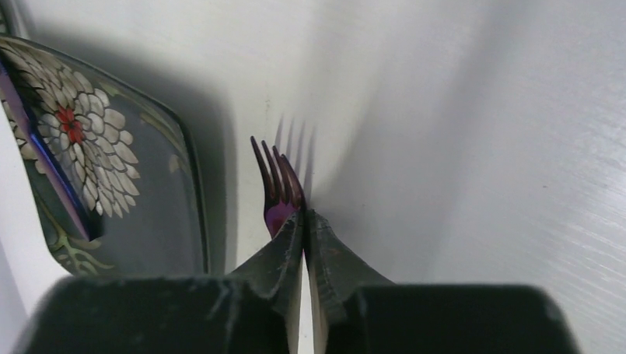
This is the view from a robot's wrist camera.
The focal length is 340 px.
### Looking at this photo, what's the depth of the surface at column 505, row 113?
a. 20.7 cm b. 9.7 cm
b

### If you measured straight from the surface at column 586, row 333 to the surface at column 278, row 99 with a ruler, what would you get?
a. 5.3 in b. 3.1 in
a

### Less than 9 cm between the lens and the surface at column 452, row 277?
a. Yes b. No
b

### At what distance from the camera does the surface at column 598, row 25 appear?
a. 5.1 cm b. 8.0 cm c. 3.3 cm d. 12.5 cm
b

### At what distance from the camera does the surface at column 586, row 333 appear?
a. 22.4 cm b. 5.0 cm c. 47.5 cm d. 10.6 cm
d

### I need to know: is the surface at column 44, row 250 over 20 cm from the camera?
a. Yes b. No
a

